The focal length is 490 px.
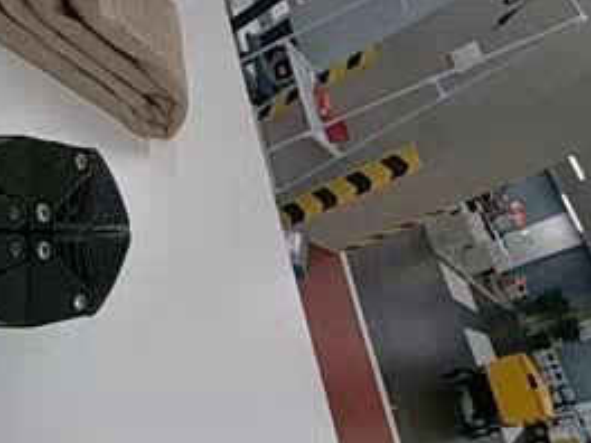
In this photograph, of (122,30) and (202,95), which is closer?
(122,30)

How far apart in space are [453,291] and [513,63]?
5307 millimetres

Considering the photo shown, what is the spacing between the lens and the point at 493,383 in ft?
14.251

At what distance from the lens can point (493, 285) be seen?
38.915 feet

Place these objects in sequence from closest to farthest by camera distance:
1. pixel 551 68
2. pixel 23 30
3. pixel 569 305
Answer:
1. pixel 23 30
2. pixel 551 68
3. pixel 569 305

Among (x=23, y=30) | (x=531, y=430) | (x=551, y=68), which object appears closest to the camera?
(x=23, y=30)

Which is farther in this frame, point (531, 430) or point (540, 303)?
point (540, 303)

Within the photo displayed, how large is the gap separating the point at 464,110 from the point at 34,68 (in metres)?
2.078

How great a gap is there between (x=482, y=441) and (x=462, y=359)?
40.01 inches

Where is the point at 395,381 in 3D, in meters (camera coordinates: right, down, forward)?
(0.675, 1.088, 3.284)

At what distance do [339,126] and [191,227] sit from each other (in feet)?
6.219

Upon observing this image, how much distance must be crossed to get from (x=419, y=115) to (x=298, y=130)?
0.645 meters

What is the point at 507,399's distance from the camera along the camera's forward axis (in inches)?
167.39

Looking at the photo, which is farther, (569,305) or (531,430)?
(569,305)

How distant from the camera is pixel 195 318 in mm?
396

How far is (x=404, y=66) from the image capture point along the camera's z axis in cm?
239.0

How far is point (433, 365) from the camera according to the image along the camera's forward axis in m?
4.384

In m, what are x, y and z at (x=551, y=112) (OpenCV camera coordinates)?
(1.131, -0.479, 2.149)

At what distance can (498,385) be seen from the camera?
14.163 ft

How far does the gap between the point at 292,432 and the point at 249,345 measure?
9.2 cm

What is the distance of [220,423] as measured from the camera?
0.371 meters

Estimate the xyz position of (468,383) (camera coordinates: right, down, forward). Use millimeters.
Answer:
(1617, 1516, 4508)

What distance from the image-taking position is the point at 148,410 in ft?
1.038
